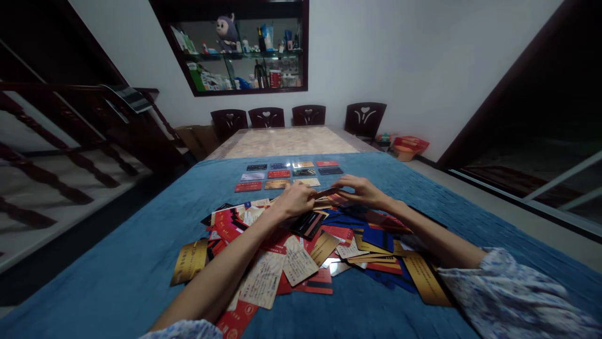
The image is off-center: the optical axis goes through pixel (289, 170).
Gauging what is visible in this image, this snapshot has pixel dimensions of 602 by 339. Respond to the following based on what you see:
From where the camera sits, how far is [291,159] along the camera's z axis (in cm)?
69.5

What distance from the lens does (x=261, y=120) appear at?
179.2cm

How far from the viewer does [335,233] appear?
12.13 inches

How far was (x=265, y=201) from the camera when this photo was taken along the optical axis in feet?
1.40

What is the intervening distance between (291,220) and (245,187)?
0.740ft

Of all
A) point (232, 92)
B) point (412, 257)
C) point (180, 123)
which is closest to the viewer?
point (412, 257)

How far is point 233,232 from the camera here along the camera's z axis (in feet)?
1.07

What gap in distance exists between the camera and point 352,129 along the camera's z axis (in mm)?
1860

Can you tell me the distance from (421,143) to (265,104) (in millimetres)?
2077

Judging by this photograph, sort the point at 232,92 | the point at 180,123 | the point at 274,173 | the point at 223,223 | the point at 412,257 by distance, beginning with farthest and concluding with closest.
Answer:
the point at 180,123, the point at 232,92, the point at 274,173, the point at 223,223, the point at 412,257

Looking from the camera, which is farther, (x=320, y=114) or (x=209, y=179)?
(x=320, y=114)

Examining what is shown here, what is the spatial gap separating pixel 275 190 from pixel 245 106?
1.70m

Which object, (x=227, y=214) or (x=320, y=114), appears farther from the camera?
(x=320, y=114)

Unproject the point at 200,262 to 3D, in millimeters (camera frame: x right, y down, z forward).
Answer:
(-168, 231, 278)

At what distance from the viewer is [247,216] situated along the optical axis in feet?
1.23

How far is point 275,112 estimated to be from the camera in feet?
5.80

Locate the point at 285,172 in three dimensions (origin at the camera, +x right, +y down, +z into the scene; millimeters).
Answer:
(-20, 15, 578)

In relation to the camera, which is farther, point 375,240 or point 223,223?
point 223,223

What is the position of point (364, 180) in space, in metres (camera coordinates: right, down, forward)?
(0.166, 0.033, 0.330)

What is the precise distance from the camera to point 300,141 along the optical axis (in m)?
0.97

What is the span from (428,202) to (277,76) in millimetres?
1922

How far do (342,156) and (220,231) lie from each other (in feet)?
2.06

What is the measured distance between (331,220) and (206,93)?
7.010ft
